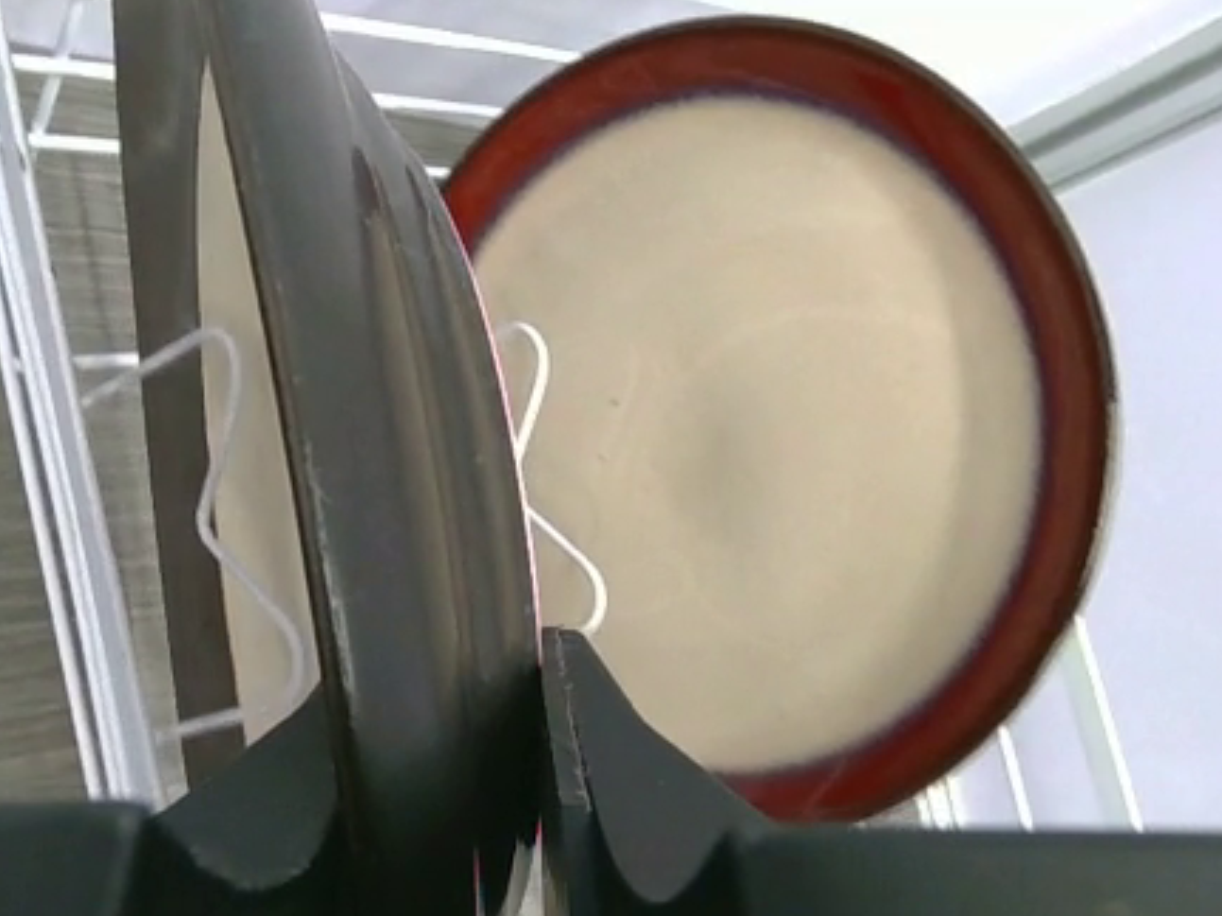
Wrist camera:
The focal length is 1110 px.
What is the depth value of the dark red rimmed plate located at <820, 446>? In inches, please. 10.4 in
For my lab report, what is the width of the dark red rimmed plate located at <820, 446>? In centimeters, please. 14.3 cm
